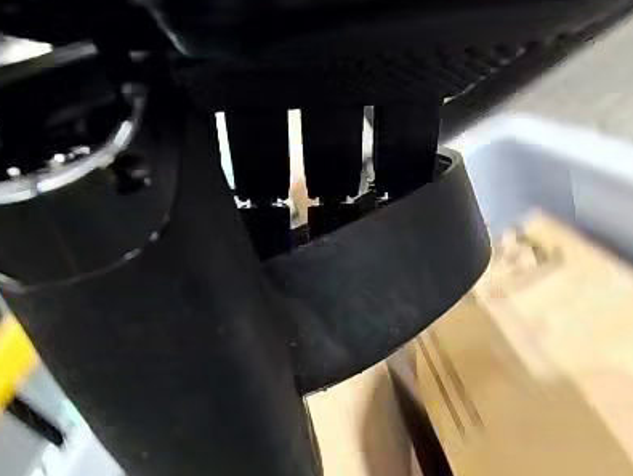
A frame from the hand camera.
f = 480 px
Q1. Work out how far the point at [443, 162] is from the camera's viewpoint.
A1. 10.1cm

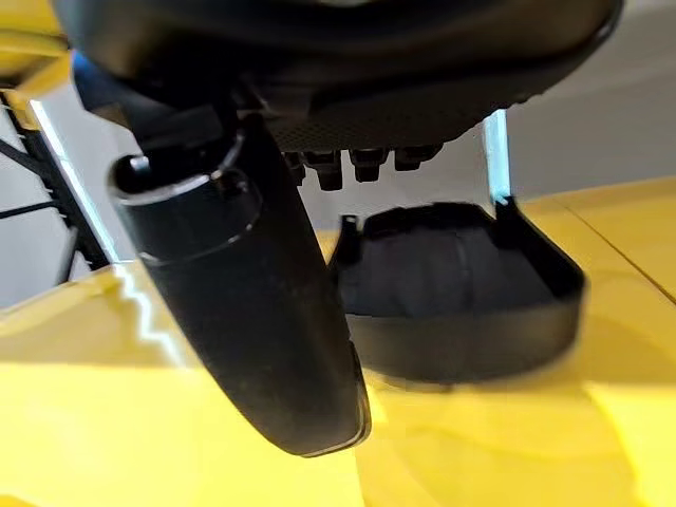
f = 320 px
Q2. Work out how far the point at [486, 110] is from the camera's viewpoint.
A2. 6.4cm

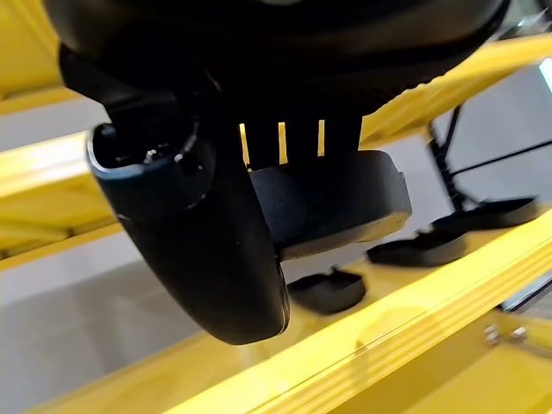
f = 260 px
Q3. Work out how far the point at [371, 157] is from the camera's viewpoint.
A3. 9.4cm

